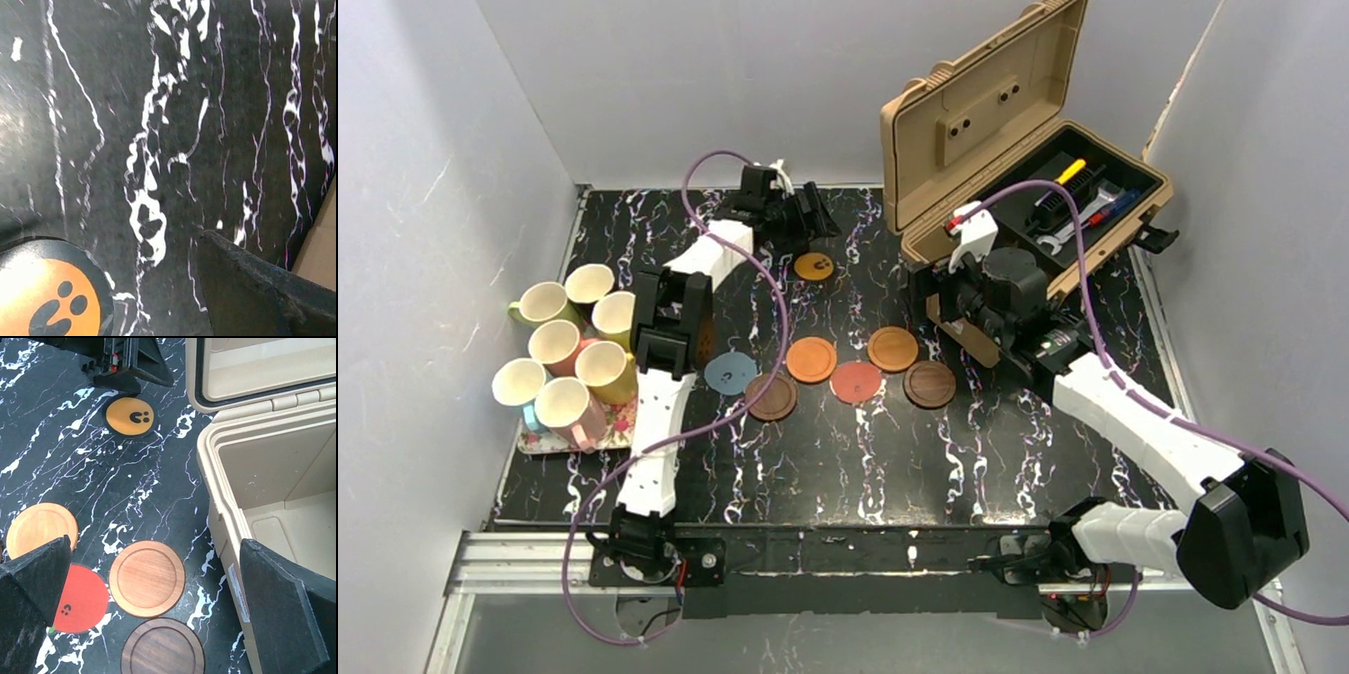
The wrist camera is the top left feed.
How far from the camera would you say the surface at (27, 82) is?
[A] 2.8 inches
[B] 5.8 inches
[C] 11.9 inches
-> B
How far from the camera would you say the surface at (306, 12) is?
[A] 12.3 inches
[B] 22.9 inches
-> A
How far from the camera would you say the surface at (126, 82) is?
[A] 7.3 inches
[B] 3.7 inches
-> A
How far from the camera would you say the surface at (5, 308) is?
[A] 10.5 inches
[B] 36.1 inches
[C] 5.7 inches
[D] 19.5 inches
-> C
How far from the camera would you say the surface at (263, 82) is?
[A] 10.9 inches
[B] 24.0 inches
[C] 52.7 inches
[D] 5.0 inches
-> A
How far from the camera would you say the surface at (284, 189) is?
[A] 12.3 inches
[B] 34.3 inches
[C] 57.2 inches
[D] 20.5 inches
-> A
